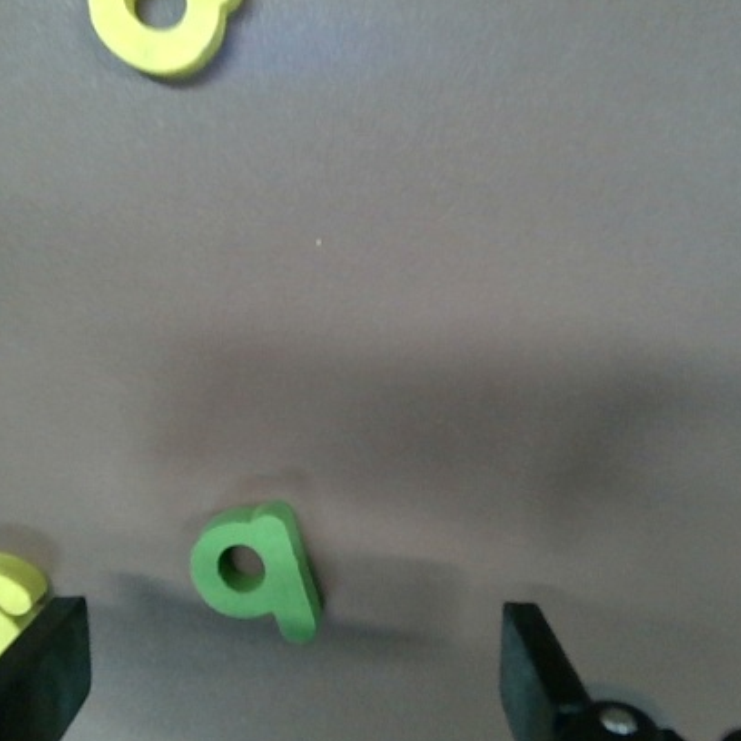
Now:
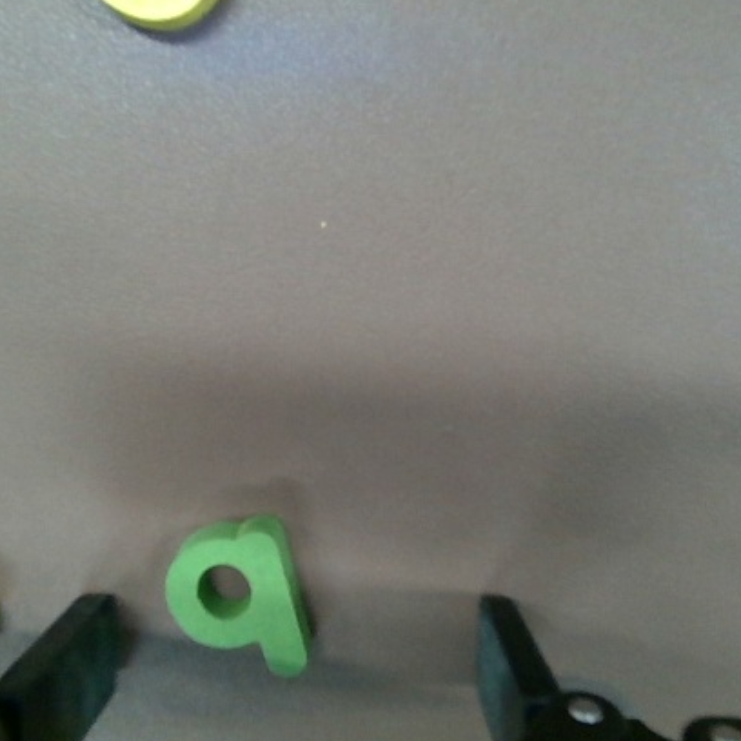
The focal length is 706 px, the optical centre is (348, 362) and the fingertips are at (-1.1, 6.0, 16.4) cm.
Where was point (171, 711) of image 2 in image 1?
[200, 672]
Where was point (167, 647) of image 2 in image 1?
[195, 616]
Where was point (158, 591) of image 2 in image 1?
[185, 567]
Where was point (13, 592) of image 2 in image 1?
[60, 569]
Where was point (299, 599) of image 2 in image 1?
[308, 575]
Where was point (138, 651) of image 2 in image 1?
[170, 620]
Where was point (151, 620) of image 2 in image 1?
[180, 593]
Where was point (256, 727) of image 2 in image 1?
[276, 686]
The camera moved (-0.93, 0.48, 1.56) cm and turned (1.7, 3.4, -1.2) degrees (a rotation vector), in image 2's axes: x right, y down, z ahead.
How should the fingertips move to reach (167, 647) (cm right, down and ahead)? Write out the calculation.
Match in image 1: (195, 616)
Lens distortion: small
With the camera's turn undone = (195, 616) rotated by (-1.7, -3.4, 1.2) degrees = (143, 640)
Disparity in x = 143 - 167 = -24 px
Pixels from centre = 143 - 348 = -205 px
Depth = (focal length * move right - pixels from centre * move ahead) / disparity = (706 * (-0.93) - (-205) * 1.56) / (-24) = (-656.58 - (-319.8)) / (-24) = -336.78 / (-24) = 14.0 cm
Right of the camera = (x - centre x) * depth / focal length = (167 - 348) * 14.0 / 706 = -3.6 cm
Down from the camera = (y - centre y) * depth / focal length = (647 - 362) * 14.0 / 706 = 5.7 cm
From the fingertips = (right, down, depth) - fingertips = (-3.6, 5.7, 14.0) - (-1.1, 6.0, 16.4) = (-2.5, -0.3, -2.4) cm
Between the fingers? maybe
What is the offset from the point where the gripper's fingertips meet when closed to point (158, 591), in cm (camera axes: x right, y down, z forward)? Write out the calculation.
Match in image 1: (185, 567)
Lens distortion: small
With the camera's turn undone = (185, 567) rotated by (-1.7, -3.4, 1.2) degrees = (134, 589)
Disparity in x = 134 - 158 = -24 px
Pixels from centre = 134 - 348 = -214 px
Depth = (focal length * move right - pixels from centre * move ahead) / disparity = (706 * (-0.93) - (-214) * 1.56) / (-24) = (-656.58 - (-333.84)) / (-24) = -322.74 / (-24) = 13.4 cm
Right of the camera = (x - centre x) * depth / focal length = (158 - 348) * 13.4 / 706 = -3.6 cm
Down from the camera = (y - centre y) * depth / focal length = (591 - 362) * 13.4 / 706 = 4.3 cm
From the fingertips = (right, down, depth) - fingertips = (-3.6, 4.3, 13.4) - (-1.1, 6.0, 16.4) = (-2.5, -1.7, -3.0) cm
Between the fingers? no
